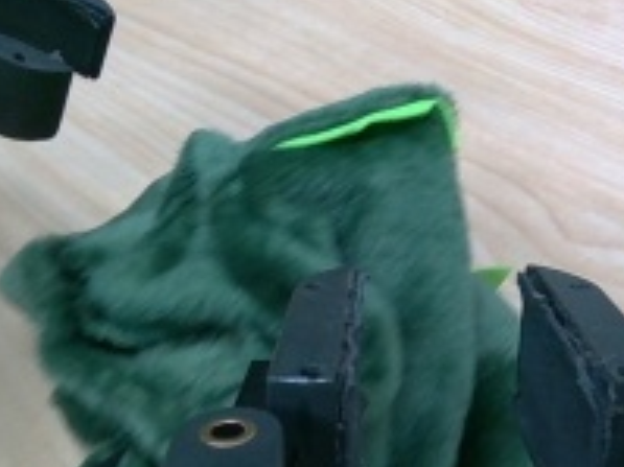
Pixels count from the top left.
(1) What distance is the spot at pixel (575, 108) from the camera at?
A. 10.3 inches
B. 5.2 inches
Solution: A
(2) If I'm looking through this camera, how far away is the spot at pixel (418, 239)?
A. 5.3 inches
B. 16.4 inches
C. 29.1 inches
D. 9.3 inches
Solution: A
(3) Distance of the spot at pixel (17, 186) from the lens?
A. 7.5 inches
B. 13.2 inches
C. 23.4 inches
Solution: B
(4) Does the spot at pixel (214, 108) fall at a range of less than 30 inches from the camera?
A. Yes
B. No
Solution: A
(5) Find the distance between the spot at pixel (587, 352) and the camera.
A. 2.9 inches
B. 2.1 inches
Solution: A
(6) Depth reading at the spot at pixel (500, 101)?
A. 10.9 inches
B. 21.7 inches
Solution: A
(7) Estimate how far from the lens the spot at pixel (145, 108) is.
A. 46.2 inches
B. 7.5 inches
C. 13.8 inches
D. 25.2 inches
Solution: C
